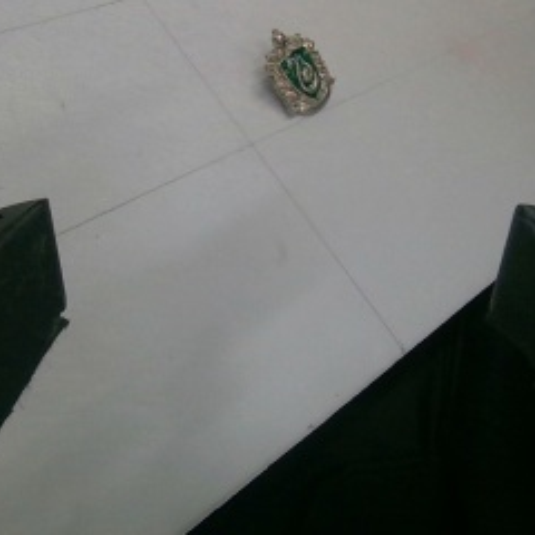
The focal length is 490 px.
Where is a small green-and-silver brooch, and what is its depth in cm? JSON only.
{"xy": [302, 81], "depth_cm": 22.0}
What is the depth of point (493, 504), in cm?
18.0
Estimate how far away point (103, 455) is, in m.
0.150
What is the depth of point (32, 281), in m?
0.084
